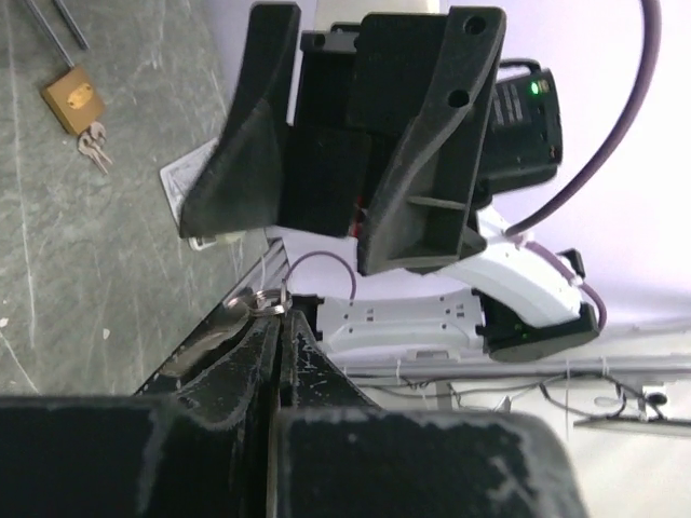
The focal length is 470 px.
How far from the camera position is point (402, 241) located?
16.9cm

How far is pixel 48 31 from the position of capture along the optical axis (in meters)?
0.398

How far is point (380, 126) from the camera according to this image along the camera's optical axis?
0.209 m

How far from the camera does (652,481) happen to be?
1172mm

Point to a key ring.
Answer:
(263, 303)

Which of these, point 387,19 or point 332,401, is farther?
point 387,19

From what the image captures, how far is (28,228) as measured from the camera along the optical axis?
358 millimetres

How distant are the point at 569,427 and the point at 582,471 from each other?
9.54 inches

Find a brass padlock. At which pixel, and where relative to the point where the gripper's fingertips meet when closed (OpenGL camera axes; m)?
(72, 98), offset (-0.227, 0.164, -0.252)

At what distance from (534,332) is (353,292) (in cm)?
45.5

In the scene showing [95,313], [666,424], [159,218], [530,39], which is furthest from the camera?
[666,424]

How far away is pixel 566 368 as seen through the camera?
852 mm

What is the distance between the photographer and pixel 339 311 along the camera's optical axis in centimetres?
58.8

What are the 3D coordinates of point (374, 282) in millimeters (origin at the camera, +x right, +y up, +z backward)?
(52, -44, -897)

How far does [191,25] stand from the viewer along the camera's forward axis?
0.655m

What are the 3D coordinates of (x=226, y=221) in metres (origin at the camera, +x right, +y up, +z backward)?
(-0.045, 0.014, -0.173)

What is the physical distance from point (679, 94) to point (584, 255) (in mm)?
277

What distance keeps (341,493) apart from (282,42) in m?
0.202

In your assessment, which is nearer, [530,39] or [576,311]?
[576,311]
